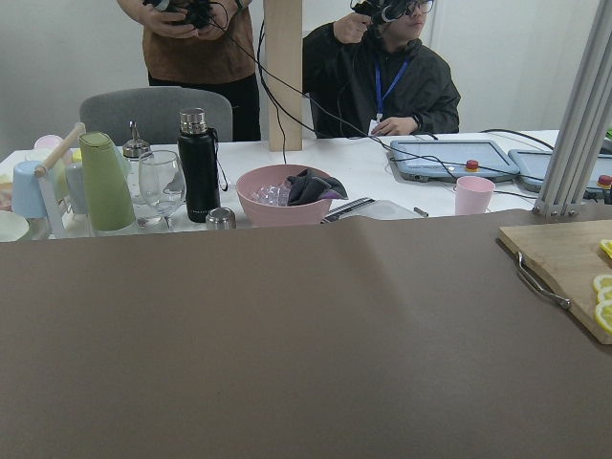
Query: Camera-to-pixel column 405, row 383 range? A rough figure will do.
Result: Approximately 46 cm.
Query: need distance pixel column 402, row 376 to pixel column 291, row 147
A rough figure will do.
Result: About 92 cm apart.
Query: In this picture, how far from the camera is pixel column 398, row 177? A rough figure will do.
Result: It's 114 cm away.
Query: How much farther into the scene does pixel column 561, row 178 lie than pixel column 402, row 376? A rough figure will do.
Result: That's about 25 cm.
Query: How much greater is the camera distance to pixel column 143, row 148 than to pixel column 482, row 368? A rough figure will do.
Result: Around 37 cm, I think.
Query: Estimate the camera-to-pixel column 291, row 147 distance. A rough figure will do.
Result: Pixel column 291, row 147 sits about 128 cm away.
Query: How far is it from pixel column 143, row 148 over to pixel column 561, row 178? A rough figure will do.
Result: Just about 74 cm.
